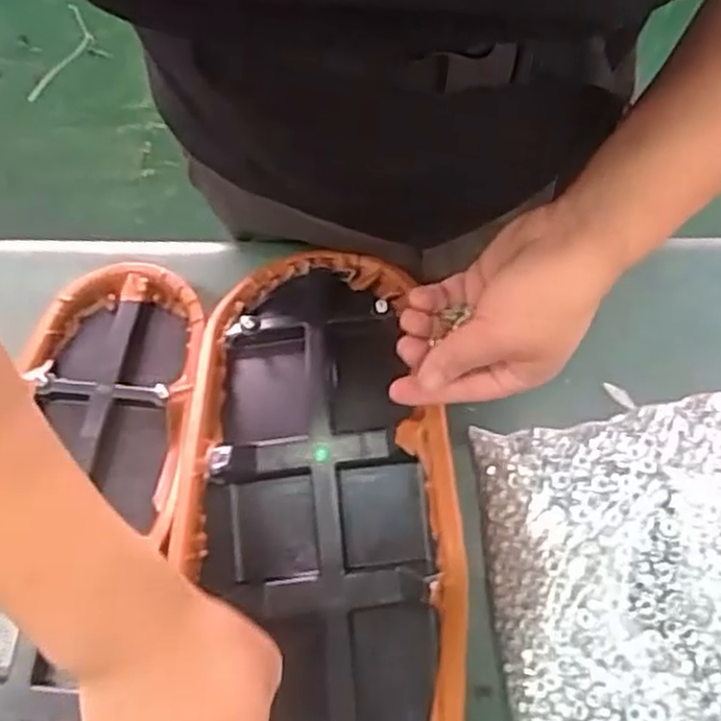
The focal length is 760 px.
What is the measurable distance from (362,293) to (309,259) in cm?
5.3

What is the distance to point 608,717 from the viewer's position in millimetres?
485

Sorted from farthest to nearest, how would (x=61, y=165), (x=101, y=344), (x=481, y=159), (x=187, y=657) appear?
1. (x=61, y=165)
2. (x=101, y=344)
3. (x=481, y=159)
4. (x=187, y=657)

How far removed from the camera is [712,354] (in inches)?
23.39

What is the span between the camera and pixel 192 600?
39.2 cm

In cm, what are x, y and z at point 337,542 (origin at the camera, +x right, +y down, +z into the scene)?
(-1.2, 12.2, 52.1)

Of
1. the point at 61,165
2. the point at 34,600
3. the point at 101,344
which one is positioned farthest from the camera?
the point at 61,165

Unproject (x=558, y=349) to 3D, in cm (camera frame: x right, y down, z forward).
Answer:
(11.3, -0.7, 41.4)

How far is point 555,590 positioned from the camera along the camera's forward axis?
1.665ft

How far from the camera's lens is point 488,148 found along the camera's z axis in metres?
0.475

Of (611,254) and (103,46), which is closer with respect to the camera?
(611,254)

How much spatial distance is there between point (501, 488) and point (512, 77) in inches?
12.27

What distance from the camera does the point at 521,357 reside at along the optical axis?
42.2 cm

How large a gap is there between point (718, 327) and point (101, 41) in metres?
1.513

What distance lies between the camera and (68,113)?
5.389ft

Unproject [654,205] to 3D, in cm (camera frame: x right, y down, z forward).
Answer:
(15.2, -8.0, 37.0)

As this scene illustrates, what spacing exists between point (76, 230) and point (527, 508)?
127.8 cm

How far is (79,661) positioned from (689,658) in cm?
37.6

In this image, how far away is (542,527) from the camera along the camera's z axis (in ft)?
1.725

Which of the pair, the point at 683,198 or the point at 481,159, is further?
the point at 481,159

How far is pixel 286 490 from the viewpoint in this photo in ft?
1.832

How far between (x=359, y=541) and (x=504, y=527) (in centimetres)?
10.7

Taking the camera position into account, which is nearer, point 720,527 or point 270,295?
point 720,527
